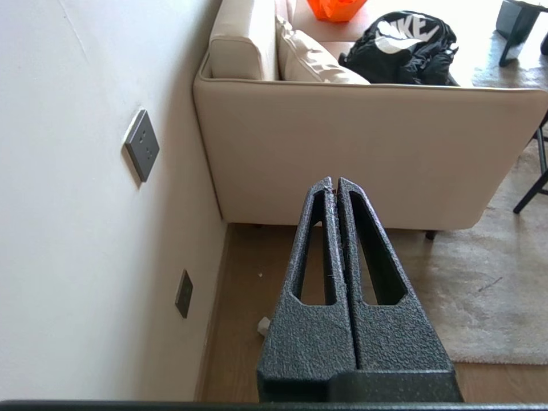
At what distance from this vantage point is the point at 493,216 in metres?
1.389

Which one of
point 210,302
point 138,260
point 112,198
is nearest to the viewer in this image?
point 112,198

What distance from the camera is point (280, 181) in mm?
1065

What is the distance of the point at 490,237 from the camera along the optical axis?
4.359 feet

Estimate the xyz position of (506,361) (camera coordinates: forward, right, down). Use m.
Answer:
(1.052, 0.695, 0.467)

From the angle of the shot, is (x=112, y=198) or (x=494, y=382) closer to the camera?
(x=112, y=198)

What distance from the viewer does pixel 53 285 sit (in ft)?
1.334

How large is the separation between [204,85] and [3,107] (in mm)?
551

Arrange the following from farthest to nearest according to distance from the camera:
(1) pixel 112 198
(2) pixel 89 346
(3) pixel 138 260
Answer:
(3) pixel 138 260
(1) pixel 112 198
(2) pixel 89 346

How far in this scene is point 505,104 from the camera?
81.5 cm

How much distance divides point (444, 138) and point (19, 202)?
868mm

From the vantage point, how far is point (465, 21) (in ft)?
8.169

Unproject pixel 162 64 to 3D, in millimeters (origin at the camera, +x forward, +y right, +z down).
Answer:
(693, -199, -254)

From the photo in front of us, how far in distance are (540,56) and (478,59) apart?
427 mm

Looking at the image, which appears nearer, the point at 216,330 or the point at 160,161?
the point at 160,161

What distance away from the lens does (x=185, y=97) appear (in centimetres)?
82.8

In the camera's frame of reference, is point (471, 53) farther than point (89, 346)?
Yes

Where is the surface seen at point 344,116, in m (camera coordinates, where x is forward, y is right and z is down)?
(0.875, 0.167, -0.209)

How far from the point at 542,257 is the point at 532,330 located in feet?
0.996

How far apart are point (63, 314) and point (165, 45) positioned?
0.499 metres

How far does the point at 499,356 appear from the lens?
1063mm

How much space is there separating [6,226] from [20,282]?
2.15 inches

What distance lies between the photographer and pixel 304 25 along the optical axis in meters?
1.555
